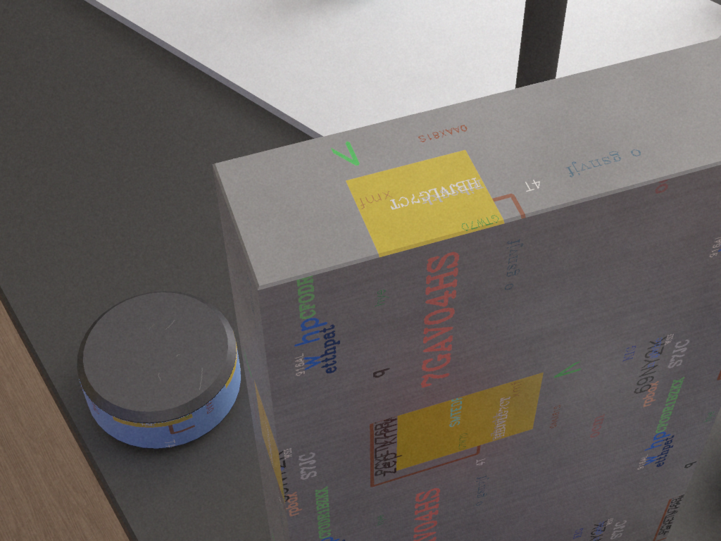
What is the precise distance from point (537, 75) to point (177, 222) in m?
0.26

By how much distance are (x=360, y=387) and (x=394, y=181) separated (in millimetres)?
74

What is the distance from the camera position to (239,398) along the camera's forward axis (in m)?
0.67

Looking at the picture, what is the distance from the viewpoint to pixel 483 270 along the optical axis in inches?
14.65

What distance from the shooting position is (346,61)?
32.47 inches

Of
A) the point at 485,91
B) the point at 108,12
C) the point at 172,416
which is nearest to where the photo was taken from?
the point at 172,416

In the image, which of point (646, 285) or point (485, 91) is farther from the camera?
point (485, 91)

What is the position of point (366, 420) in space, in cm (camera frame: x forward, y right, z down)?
(41.8, 0.2, 5.2)

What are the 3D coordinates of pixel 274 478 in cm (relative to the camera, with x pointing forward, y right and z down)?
(45.9, -3.2, 7.9)

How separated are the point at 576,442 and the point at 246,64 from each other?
43.1cm

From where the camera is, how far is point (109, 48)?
2.778 ft

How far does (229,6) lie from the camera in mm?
862

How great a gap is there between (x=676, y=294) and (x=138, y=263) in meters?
0.39

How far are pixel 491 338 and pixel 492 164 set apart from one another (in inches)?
2.53

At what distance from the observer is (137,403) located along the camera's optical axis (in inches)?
24.57

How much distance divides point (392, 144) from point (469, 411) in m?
0.11

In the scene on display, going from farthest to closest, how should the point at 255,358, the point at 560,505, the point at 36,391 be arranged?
the point at 36,391, the point at 560,505, the point at 255,358

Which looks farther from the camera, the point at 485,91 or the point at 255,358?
the point at 485,91

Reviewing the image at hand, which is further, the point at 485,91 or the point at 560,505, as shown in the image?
the point at 485,91

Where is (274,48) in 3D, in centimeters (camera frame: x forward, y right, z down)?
(83.4, -5.9, -15.2)

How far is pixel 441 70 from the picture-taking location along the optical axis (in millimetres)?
818

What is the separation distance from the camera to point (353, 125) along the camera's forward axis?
78.7 centimetres

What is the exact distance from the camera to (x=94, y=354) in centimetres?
64.3
